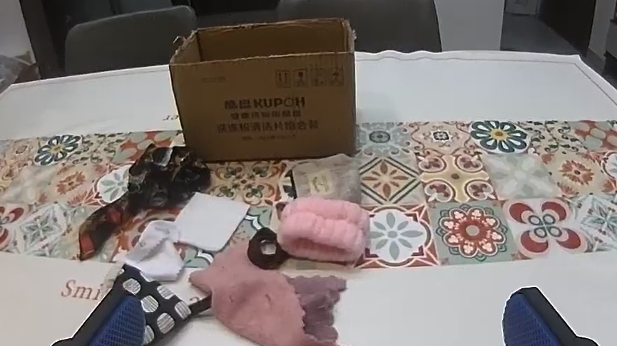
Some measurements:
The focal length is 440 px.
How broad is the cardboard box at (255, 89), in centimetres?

around 22.7 cm

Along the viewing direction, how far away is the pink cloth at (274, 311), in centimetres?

around 38.7 cm

